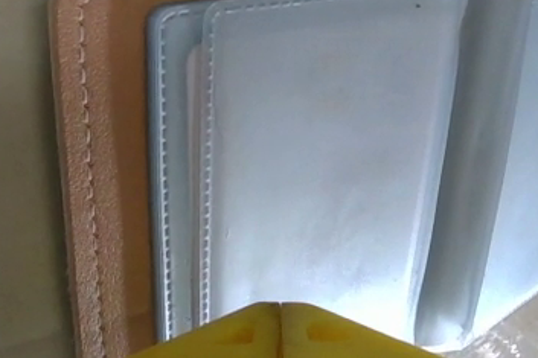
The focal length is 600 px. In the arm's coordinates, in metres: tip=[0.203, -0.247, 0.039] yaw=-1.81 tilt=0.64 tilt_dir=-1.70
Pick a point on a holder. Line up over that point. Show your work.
Holder: pixel (316, 157)
Where the gripper would land: (239, 294)
Offset right in the image ≈ 0.015 m
Offset up in the image ≈ 0.021 m
Image right, in the arm's axes = (cos(yaw), sin(yaw)) = (cos(-1.81), sin(-1.81)) = (-0.237, -0.972)
Image up, in the arm's axes = (-sin(yaw), cos(yaw)) = (0.972, -0.237)
Move = offset right × image right + offset up × image up = 0.015 × (-0.237, -0.972) + 0.021 × (0.972, -0.237) = (0.017, -0.020) m
New position = tip + move = (0.203, -0.247) + (0.017, -0.020) = (0.220, -0.267) m
Distance to move = √(0.017² + (-0.020)²) = 0.026 m
Already lined up (within 0.02 m)? 0.026 ≥ 0.02, so no
